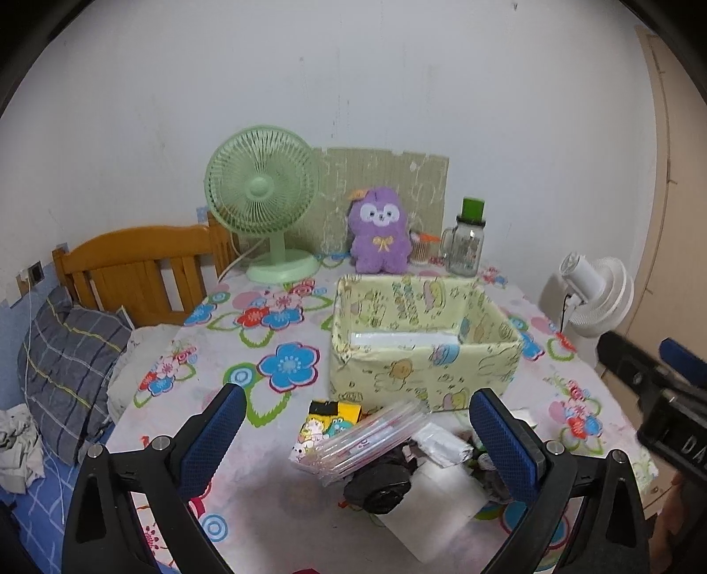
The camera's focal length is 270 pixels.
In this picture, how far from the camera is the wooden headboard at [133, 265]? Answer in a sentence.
The depth is 0.658 metres.
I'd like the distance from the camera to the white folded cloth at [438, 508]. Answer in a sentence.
It's about 0.172 metres away.
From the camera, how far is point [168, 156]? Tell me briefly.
Roughly 0.537 metres from the viewpoint.
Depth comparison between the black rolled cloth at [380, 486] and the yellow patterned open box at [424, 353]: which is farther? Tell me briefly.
the yellow patterned open box
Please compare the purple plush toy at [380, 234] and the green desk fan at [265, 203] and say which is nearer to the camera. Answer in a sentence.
The green desk fan is closer to the camera.
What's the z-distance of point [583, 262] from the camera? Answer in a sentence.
Point [583, 262] sits about 0.580 metres away.
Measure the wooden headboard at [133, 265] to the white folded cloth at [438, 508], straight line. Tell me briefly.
Estimated: 0.979 metres.
